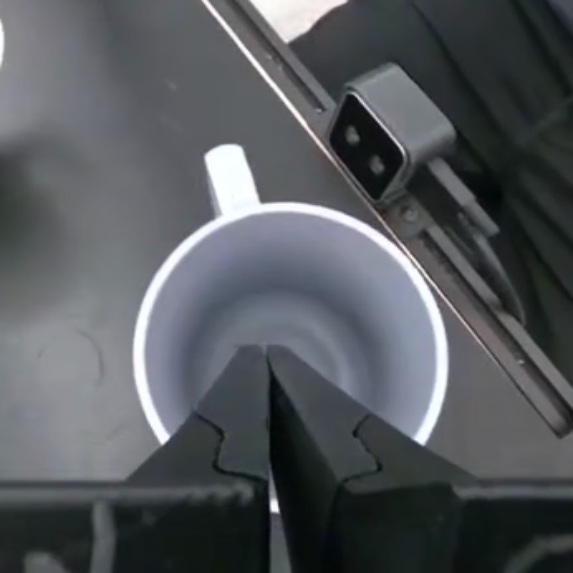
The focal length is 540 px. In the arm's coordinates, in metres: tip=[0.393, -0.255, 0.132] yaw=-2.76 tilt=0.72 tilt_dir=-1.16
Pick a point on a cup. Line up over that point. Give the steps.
Cup: at (287, 275)
Where the gripper would land: (250, 432)
Gap right in the image ≈ 0.014 m
Gap up in the image ≈ 0.054 m
Image right, in the arm's axes = (cos(yaw), sin(yaw)) = (cos(-2.76), sin(-2.76)) = (-0.928, -0.372)
Image up, in the arm's axes = (-sin(yaw), cos(yaw)) = (0.372, -0.928)
Move = gap right × image right + gap up × image up = 0.014 × (-0.928, -0.372) + 0.054 × (0.372, -0.928) = (0.007, -0.055) m
New position = tip + move = (0.393, -0.255) + (0.007, -0.055) = (0.400, -0.310) m
Distance to move = √(0.007² + (-0.055)²) = 0.055 m
Already lined up (within 0.02 m)? 0.055 ≥ 0.02, so no
